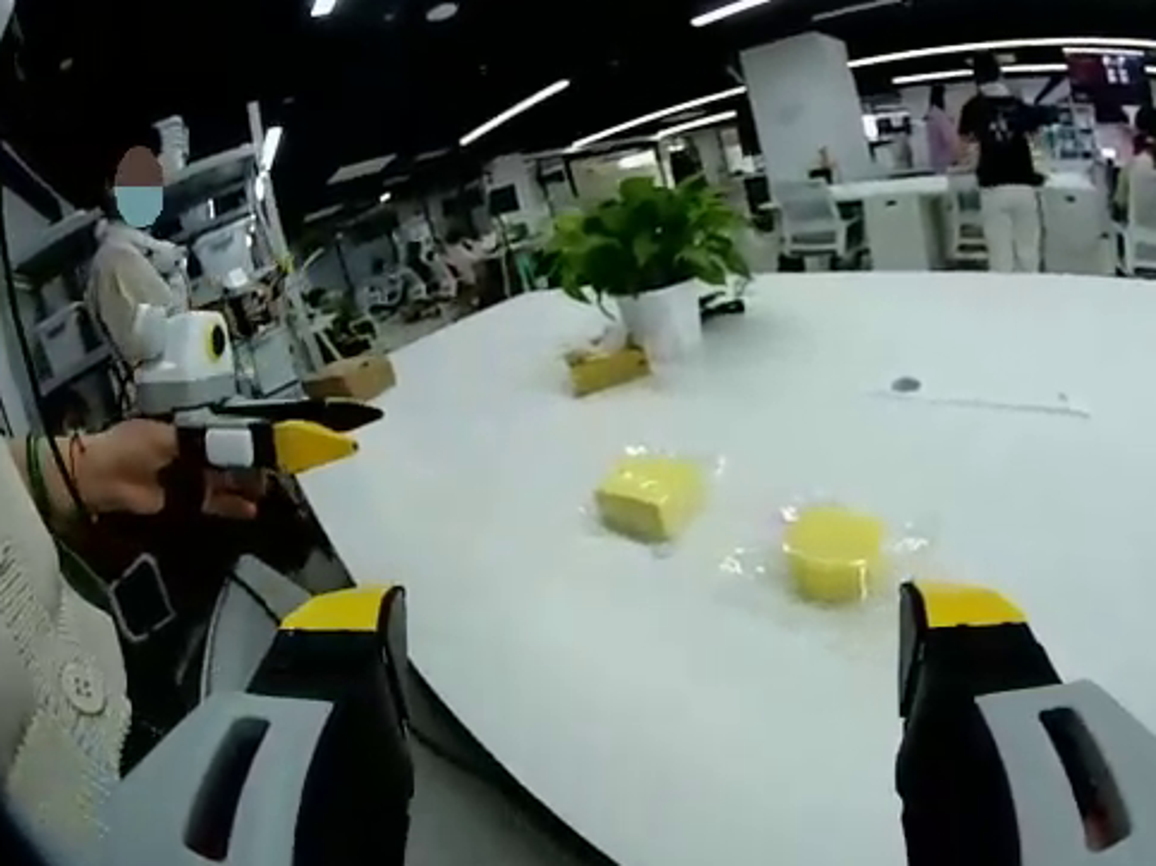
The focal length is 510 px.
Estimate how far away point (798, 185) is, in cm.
335.1
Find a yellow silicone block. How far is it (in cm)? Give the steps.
Position in the image: (652, 496)
Opposite edges: (597, 499), (702, 499)
Span in the image = 702 - 597 = 105 px
Actual span ≈ 10.3 cm
Depth = focal length × actual span / span in the image = 510 × 10.3 / 105 = 50.0 cm
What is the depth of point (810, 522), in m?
0.376
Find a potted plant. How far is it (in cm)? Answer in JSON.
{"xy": [640, 247], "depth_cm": 76.8}
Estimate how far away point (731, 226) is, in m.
0.865
